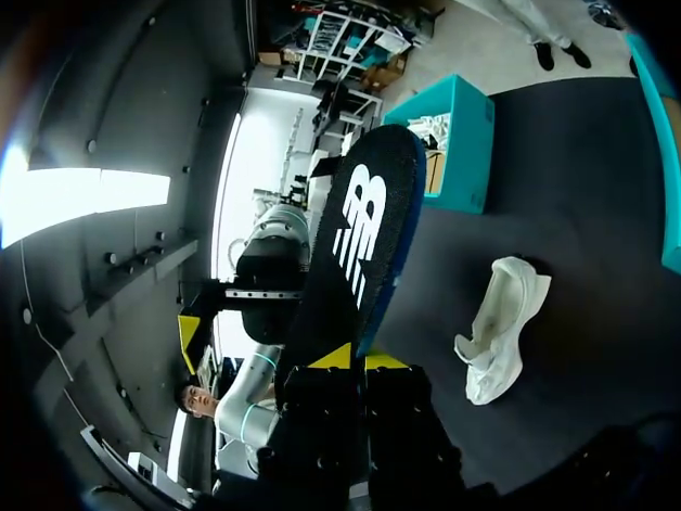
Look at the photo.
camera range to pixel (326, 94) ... 308.1 centimetres.
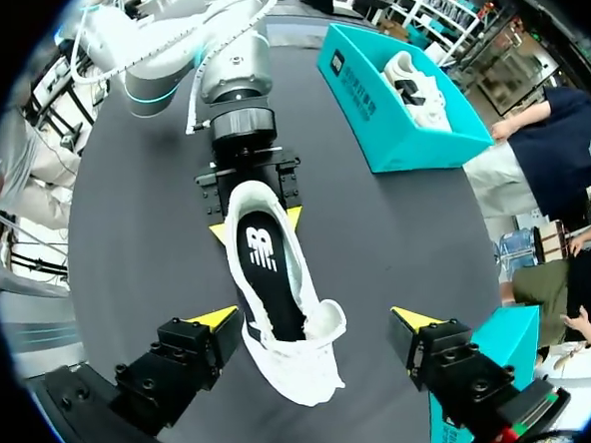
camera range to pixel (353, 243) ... 31.7 centimetres.
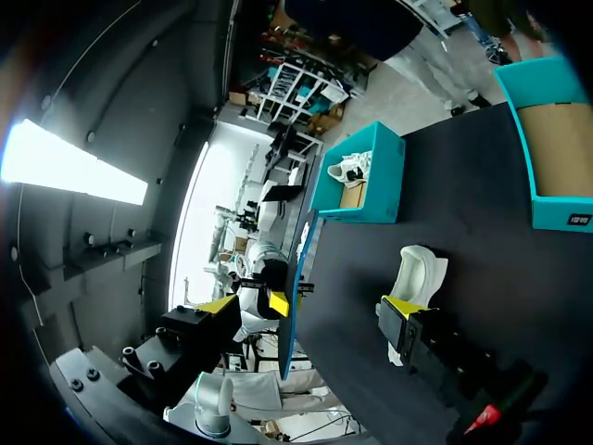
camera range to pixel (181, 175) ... 389.2 centimetres.
